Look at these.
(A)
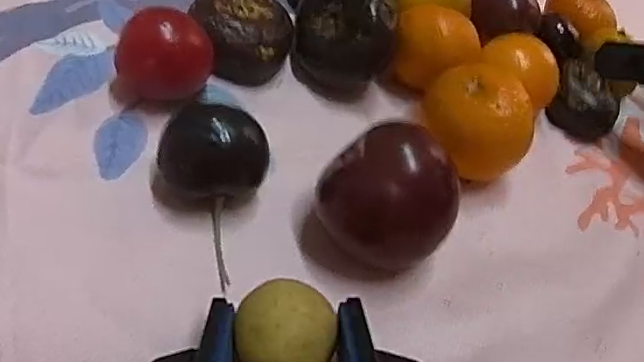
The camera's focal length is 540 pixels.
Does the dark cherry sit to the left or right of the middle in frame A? Left.
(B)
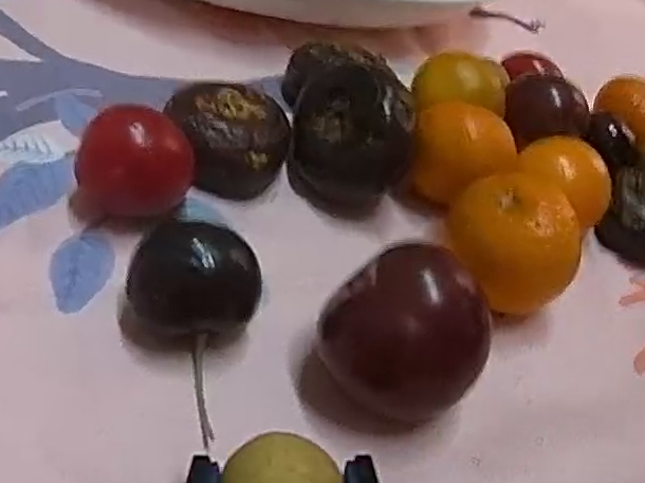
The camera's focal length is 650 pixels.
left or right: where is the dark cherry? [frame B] Left.
